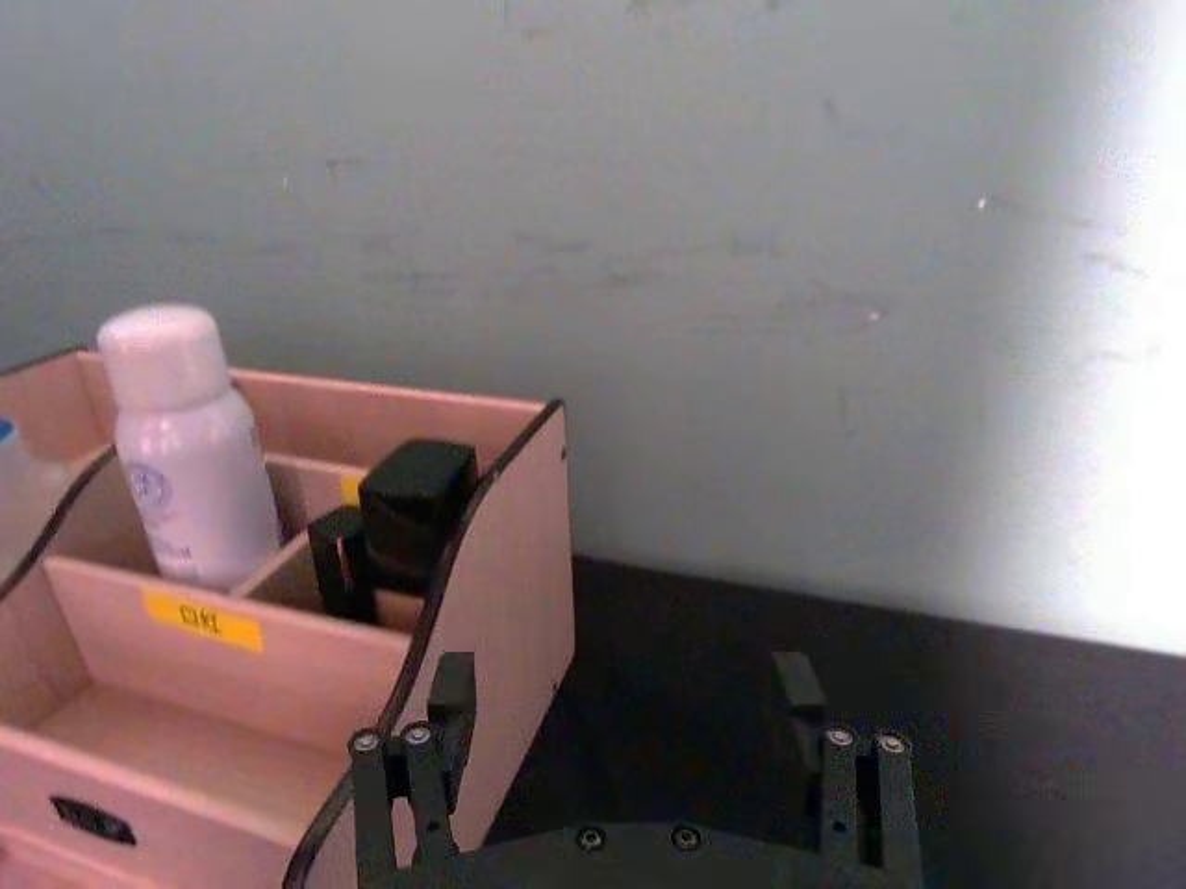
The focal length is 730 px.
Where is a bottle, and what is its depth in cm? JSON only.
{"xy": [188, 439], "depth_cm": 24.0}
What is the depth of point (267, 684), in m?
0.25
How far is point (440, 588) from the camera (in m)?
0.22
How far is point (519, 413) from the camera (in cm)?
30.4
